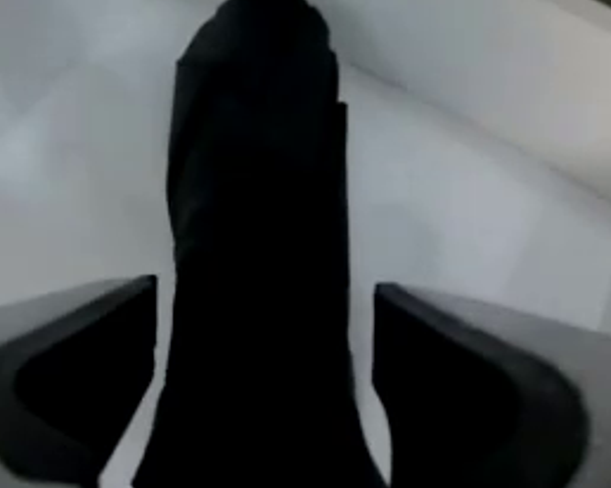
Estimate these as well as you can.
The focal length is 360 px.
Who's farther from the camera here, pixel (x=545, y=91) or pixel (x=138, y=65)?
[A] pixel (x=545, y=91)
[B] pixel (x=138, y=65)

[B] pixel (x=138, y=65)

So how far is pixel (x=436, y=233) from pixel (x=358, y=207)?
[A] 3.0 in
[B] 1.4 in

[B] 1.4 in

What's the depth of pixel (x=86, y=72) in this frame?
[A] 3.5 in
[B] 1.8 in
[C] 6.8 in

[C] 6.8 in

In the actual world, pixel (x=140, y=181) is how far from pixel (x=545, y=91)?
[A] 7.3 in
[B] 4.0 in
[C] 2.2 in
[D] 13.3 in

[A] 7.3 in

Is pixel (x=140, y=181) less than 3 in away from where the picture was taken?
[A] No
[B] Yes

[A] No

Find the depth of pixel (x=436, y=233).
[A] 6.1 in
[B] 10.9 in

[A] 6.1 in

